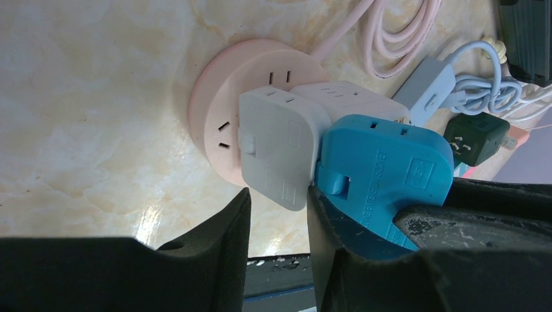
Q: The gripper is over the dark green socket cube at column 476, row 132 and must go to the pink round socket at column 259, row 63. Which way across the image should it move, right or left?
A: left
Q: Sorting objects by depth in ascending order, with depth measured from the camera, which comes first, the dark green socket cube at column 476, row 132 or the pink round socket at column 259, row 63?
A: the pink round socket
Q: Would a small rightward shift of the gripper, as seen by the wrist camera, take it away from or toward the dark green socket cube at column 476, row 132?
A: toward
